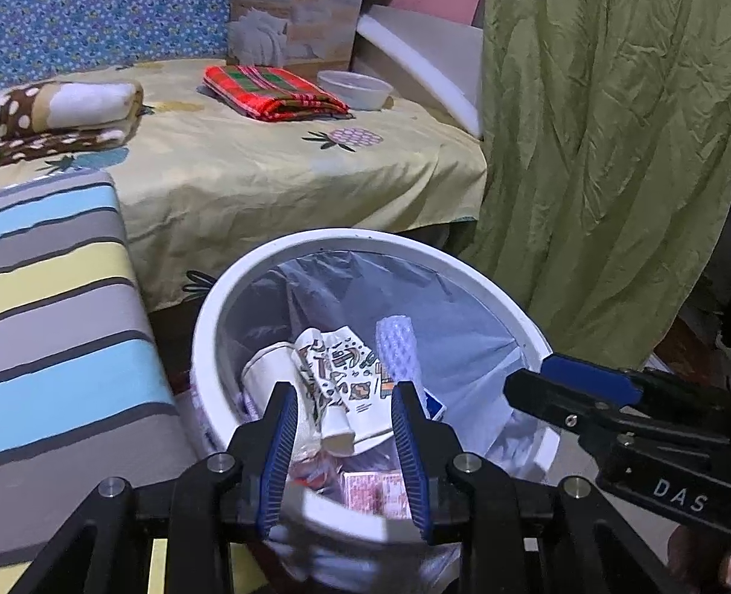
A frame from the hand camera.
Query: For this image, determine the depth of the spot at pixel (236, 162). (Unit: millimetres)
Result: 526
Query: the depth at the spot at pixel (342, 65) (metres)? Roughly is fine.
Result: 1.11
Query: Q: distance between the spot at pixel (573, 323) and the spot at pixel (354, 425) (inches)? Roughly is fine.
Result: 36
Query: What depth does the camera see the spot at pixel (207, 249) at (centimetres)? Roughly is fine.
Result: 52
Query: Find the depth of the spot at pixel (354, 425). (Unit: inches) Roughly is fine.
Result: 9
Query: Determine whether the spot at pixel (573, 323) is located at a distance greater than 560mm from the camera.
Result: Yep
